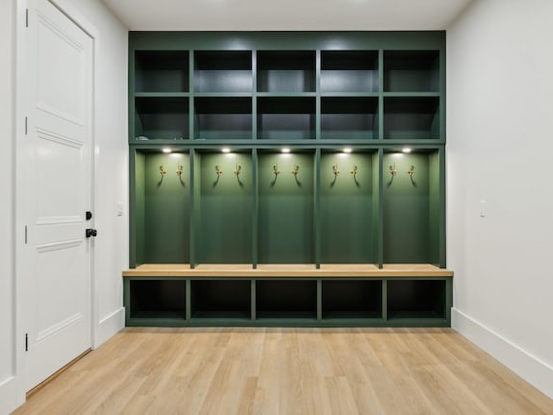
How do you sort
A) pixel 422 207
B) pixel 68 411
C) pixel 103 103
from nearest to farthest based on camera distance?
pixel 68 411 → pixel 103 103 → pixel 422 207

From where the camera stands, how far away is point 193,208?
3628mm

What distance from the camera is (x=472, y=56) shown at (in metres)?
3.05

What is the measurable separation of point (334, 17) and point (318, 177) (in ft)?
4.88

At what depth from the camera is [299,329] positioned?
342 cm

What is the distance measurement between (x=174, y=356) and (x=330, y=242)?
75.1 inches

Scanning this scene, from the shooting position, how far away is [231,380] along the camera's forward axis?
2394 millimetres

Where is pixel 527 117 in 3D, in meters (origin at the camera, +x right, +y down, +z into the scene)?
(1.67, -0.60, 2.35)

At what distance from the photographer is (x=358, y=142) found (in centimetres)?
355

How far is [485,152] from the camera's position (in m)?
2.86

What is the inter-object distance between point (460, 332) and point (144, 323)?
2990mm

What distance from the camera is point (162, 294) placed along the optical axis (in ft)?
12.7

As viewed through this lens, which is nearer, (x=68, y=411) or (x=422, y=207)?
(x=68, y=411)

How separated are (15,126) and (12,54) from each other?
41cm

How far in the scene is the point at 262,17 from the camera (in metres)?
3.34

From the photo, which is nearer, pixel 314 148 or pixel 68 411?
pixel 68 411

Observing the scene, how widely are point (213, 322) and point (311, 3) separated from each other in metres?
3.04

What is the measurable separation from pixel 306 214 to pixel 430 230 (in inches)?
52.3

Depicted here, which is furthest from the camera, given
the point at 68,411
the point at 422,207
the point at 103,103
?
the point at 422,207

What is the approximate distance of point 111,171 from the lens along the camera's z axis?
326 centimetres

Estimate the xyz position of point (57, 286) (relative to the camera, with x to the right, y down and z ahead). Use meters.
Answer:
(-1.52, 0.55, 2.53)

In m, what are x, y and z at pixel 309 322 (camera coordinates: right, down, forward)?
(0.32, 1.11, 3.47)

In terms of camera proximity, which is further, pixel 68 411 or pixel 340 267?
pixel 340 267
